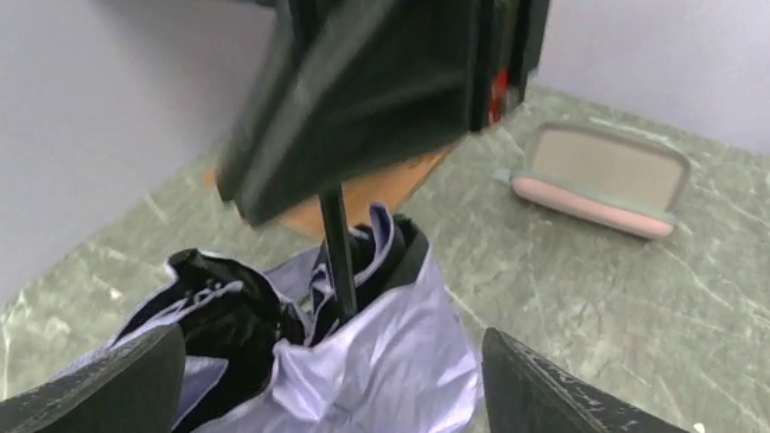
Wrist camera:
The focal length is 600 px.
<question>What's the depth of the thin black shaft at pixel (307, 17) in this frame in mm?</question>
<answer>169</answer>
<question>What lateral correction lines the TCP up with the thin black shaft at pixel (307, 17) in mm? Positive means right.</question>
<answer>-9</answer>
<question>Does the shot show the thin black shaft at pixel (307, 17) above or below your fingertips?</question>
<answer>above</answer>
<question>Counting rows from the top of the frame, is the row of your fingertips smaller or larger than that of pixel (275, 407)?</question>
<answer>smaller</answer>
